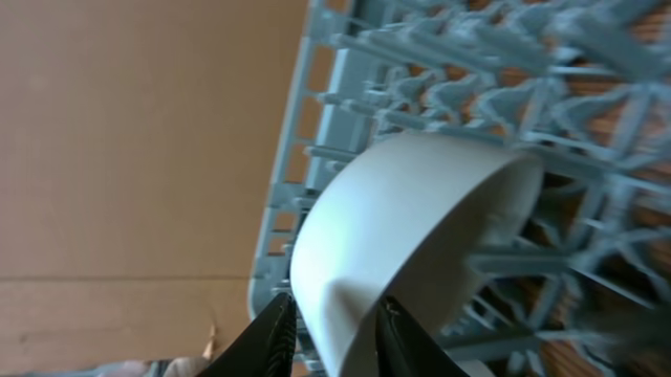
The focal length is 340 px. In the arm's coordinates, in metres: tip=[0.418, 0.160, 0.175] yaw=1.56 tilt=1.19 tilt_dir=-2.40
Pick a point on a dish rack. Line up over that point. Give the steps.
Dish rack: pixel (511, 73)
Going straight down, the gripper lands at: (609, 302)
Offset right in the picture ≈ -0.028 m
Offset up in the picture ≈ 0.151 m
Picture right, in the arm's axes = (cos(yaw), sin(yaw)) = (cos(1.56), sin(1.56)) = (0.011, 1.000)
Picture up, in the arm's axes = (-sin(yaw), cos(yaw)) = (-1.000, 0.011)
Move = offset right × picture right + offset up × picture up = -0.028 × (0.011, 1.000) + 0.151 × (-1.000, 0.011) = (-0.151, -0.026) m
New position = tip + move = (0.418, 0.160) + (-0.151, -0.026) = (0.267, 0.134) m
Length of the move = √((-0.151)² + (-0.026)²) = 0.153 m
Lined up already (within 0.02 m)? 0.153 ≥ 0.02, so no
